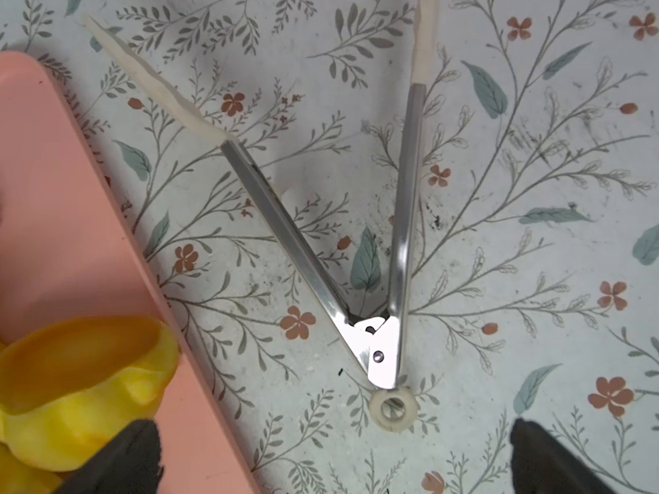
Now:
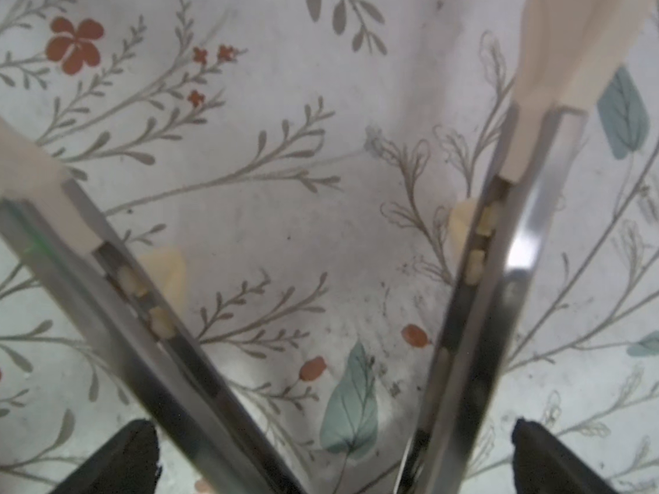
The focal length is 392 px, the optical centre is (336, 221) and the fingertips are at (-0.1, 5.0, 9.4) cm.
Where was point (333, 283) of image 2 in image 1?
[351, 197]
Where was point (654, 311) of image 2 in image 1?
[530, 197]
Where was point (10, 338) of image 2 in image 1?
[202, 237]
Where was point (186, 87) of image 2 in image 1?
[279, 114]
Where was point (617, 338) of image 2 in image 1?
[511, 214]
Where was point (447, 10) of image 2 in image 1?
[394, 64]
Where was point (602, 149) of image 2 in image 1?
[483, 115]
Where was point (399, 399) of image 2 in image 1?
[390, 257]
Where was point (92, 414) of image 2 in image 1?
[238, 273]
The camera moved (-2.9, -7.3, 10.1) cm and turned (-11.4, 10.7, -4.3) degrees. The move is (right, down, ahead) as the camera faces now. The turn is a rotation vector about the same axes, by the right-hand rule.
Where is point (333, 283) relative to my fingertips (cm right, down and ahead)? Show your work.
Match in image 1: (351, 197)
Lens distortion: small
Corrected for the turn = (351, 197) rotated by (11.4, -10.7, 4.3) degrees = (281, 114)
Disparity in y = 114 − 283 = -169 px
Pixels from centre = 114 − 221 = -107 px
Depth = (focal length × move down − pixels from centre × move ahead) ÷ disparity = (392 × (-7.3) − (-107) × 10.1) ÷ (-169) = (-2861.6 − (-1080.7)) ÷ (-169) = -1780.9 ÷ (-169) = 10.5 cm
Right of the camera = (x − centre x) × depth ÷ focal length = (333 − 336) × 10.5 ÷ 392 = -0.1 cm
Down from the camera = (y − centre y) × depth ÷ focal length = (283 − 221) × 10.5 ÷ 392 = 1.7 cm
Offset = (right, down, depth) − fingertips = (-0.1, 1.7, 10.5) − (-0.1, 5.0, 9.4) = (0.0, -3.3, 1.1) cm
Between the fingers? no
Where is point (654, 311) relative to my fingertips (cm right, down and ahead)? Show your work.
Match in image 1: (530, 197)
Lens distortion: small
Corrected for the turn = (530, 197) rotated by (11.4, -10.7, 4.3) degrees = (454, 133)
Disparity in x = 454 − 654 = -200 px
Pixels from centre = 454 − 336 = 118 px
Depth = (focal length × move right − pixels from centre × move ahead) ÷ disparity = (392 × (-2.9) − 118 × 10.1) ÷ (-200) = (-1136.8 − 1191.8) ÷ (-200) = -2328.6 ÷ (-200) = 11.6 cm
Right of the camera = (x − centre x) × depth ÷ focal length = (654 − 336) × 11.6 ÷ 392 = 9.4 cm
Down from the camera = (y − centre y) × depth ÷ focal length = (311 − 221) × 11.6 ÷ 392 = 2.7 cm
Offset = (right, down, depth) − fingertips = (9.4, 2.7, 11.6) − (-0.1, 5.0, 9.4) = (9.5, -2.3, 2.2) cm
Between the fingers? no
